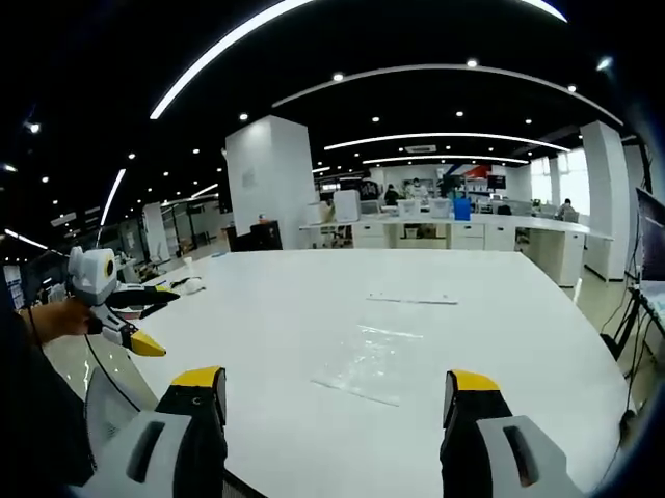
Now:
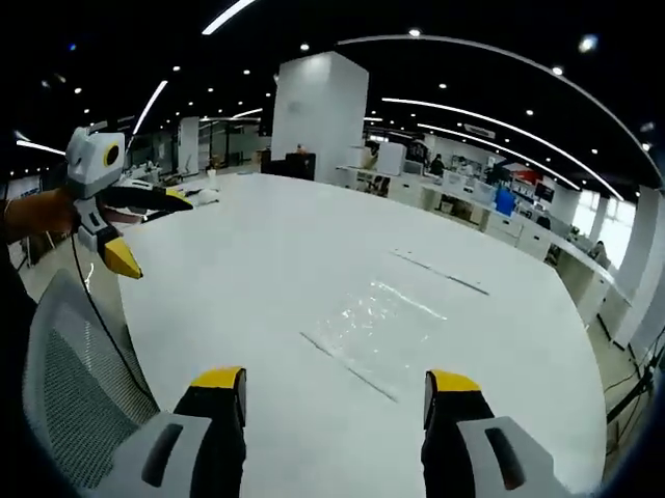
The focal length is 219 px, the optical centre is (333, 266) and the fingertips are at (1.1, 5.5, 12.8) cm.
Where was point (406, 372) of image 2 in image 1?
[403, 384]
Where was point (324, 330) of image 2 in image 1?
[328, 372]
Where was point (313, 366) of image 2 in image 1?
[328, 400]
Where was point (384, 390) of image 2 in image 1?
[390, 401]
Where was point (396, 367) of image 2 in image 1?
[394, 383]
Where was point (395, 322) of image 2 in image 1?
[385, 351]
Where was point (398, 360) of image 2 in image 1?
[394, 377]
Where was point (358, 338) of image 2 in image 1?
[358, 371]
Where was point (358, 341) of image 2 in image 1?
[359, 373]
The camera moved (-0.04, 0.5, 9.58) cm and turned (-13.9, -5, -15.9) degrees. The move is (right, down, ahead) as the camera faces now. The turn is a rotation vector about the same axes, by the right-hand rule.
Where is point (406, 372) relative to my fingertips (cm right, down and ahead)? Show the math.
Match in image 1: (403, 384)
Lens distortion: too large to triangulate
Depth ≈ 26.0 cm
Right of the camera ≈ 9.9 cm
Down from the camera ≈ 14.5 cm
From the fingertips = (right, down, depth) − fingertips = (9.9, 14.5, 26.0) − (1.1, 5.5, 12.8) = (8.8, 9.0, 13.2) cm
Between the fingers? no
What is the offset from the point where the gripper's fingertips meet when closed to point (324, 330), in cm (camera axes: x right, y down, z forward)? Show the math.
Match in image 1: (328, 372)
Lens distortion: too large to triangulate
Depth ≈ 31.6 cm
Right of the camera ≈ -1.3 cm
Down from the camera ≈ 9.6 cm
From the fingertips = (right, down, depth) − fingertips = (-1.3, 9.6, 31.6) − (1.1, 5.5, 12.8) = (-2.4, 4.1, 18.8) cm
Between the fingers? no
